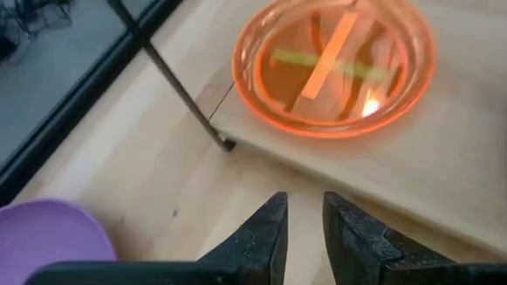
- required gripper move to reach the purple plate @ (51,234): Left by 8.7 inches, down by 3.7 inches and forward by 4.7 inches.
